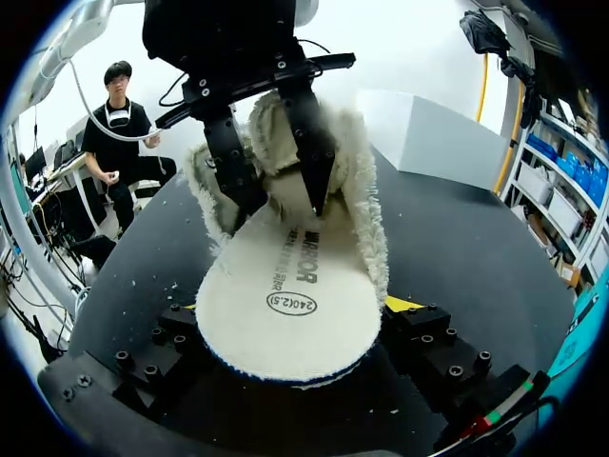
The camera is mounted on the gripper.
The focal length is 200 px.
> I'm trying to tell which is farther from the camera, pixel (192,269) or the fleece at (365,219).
pixel (192,269)
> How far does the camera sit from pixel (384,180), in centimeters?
Estimated at 28.3 centimeters.
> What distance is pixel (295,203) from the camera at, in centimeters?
It's 12.9 centimeters away.
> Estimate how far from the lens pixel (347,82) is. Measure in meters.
Maybe 1.170 meters.
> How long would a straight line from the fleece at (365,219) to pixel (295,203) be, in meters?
I get 0.052 meters.
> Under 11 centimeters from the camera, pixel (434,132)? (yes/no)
No
